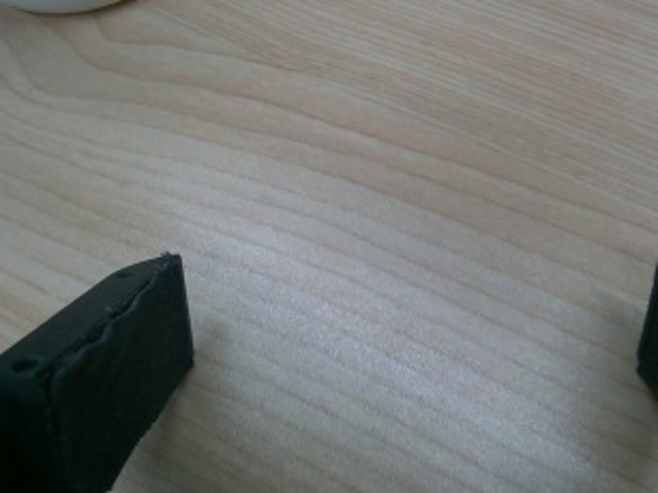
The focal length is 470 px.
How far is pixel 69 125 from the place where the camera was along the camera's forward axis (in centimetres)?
12.8

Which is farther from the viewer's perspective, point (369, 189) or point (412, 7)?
point (412, 7)

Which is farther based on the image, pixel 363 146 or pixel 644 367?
pixel 363 146

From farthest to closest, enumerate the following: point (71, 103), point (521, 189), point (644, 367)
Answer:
point (71, 103), point (521, 189), point (644, 367)

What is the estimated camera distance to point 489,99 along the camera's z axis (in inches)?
4.83

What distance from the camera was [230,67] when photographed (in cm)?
13.4

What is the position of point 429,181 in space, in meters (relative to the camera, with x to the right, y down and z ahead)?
(0.025, -0.016, 0.113)

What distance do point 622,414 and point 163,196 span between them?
111 millimetres

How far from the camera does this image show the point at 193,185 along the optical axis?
0.117 metres

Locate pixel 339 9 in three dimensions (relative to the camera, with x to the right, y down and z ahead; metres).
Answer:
(0.004, -0.073, 0.142)

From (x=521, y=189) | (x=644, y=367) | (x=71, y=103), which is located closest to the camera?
(x=644, y=367)

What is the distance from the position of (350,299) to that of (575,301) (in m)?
0.049

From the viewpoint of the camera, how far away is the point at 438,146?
0.117 m

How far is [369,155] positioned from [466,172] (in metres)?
0.025

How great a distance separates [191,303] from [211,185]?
30 millimetres

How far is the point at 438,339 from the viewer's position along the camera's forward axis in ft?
0.314

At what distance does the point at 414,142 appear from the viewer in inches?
4.64

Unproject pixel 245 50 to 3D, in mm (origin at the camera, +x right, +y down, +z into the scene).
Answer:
(-24, -57, 136)

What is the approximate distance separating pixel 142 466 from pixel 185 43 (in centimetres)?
11.1

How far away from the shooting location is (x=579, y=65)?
126 millimetres

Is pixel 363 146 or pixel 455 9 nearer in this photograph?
pixel 363 146

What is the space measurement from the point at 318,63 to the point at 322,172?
1.48 inches

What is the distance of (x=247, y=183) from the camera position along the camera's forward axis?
0.116m
